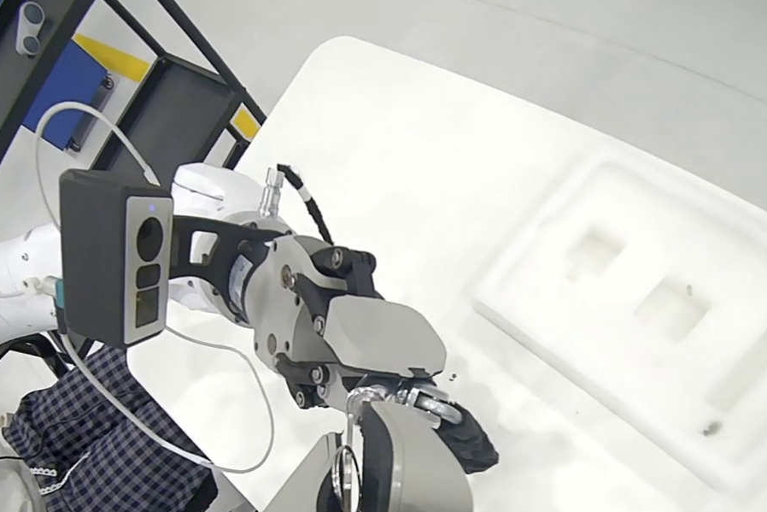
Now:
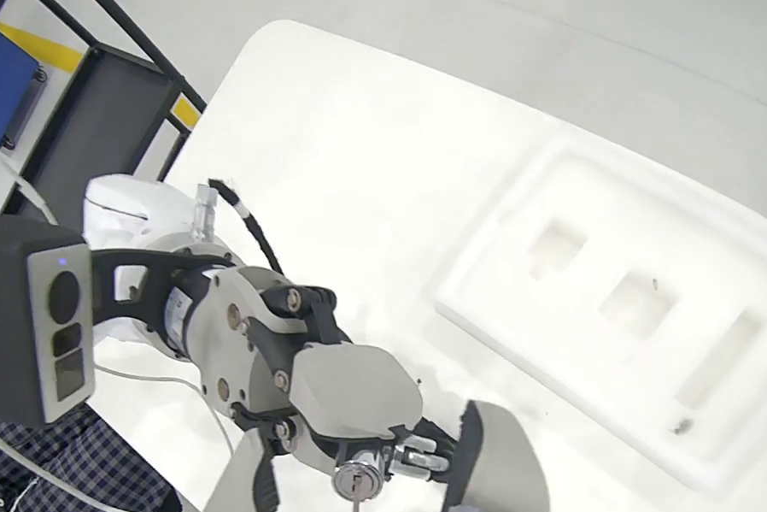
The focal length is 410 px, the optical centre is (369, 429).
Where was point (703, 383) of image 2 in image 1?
[733, 387]
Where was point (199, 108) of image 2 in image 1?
[259, 119]
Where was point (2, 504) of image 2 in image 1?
[55, 475]
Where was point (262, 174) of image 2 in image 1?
[321, 172]
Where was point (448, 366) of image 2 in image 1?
[482, 360]
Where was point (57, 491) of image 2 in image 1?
[106, 466]
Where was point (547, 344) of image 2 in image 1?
[581, 343]
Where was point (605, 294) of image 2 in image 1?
[640, 298]
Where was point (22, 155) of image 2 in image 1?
[89, 156]
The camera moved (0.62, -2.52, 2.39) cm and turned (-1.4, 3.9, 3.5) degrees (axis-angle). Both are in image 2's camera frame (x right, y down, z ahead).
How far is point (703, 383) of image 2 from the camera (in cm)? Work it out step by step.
Match in image 1: (733, 387)
Lens distortion: too large to triangulate
Estimated depth ≈ 34.2 cm
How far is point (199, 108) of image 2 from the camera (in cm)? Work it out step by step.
Match in image 1: (259, 119)
Lens distortion: too large to triangulate
Estimated depth ≈ 93.0 cm
